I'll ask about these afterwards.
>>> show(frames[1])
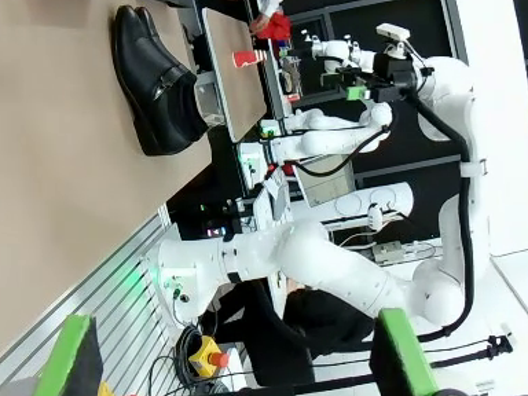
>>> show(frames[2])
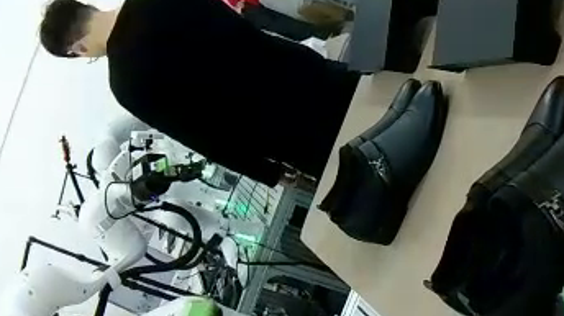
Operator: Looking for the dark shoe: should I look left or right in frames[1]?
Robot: left
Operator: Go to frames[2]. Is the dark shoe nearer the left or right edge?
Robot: right
